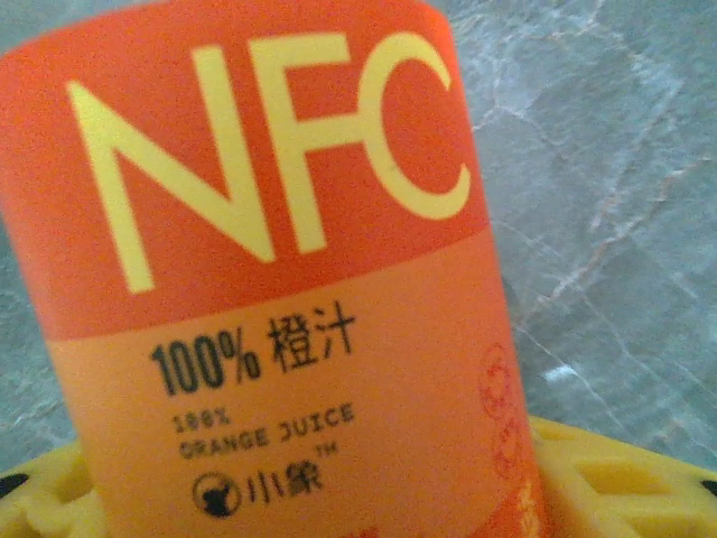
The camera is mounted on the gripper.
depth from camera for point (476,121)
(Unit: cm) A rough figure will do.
10 centimetres
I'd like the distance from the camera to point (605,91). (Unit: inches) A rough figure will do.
4 inches
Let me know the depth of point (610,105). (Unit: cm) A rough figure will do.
10 centimetres
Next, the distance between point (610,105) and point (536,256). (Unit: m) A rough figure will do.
0.04 metres
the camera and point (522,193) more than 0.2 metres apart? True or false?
false
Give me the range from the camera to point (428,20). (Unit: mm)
57 millimetres
